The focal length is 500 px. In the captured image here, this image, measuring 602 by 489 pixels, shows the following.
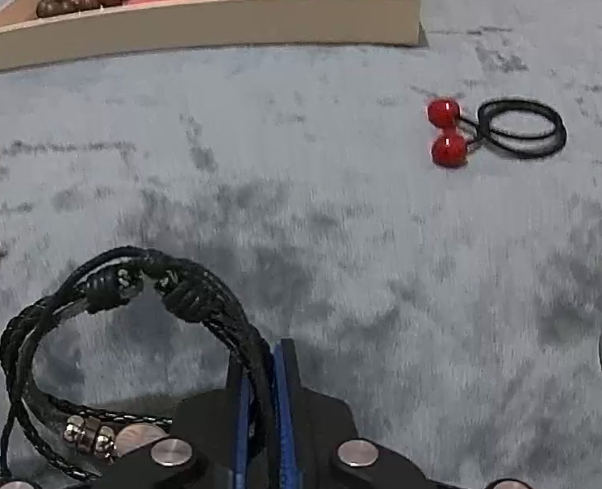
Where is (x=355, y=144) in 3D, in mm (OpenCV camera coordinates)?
(25, -45, 222)

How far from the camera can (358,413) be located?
13.9 centimetres

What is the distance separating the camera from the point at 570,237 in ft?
0.59

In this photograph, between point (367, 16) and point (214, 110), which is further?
point (367, 16)

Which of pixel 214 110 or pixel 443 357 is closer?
pixel 443 357

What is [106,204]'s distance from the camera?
0.19m

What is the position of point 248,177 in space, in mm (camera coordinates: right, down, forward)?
(-21, -28, 205)

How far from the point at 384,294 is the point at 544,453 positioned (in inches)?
2.97

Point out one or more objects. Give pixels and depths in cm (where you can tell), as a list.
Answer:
- hair tie [498,128]
- black braided bracelet [127,358]
- tray [207,31]: 29.2 cm

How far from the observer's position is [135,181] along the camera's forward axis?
20.3 cm

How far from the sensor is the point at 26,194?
0.20 m

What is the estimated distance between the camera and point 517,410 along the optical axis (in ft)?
0.45

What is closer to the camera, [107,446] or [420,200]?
[107,446]

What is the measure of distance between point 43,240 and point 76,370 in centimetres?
6.3

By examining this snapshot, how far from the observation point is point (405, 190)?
0.20 meters

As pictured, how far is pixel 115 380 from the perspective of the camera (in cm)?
14.4

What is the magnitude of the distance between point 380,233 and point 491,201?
2.04 inches

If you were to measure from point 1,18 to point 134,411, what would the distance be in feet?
1.21
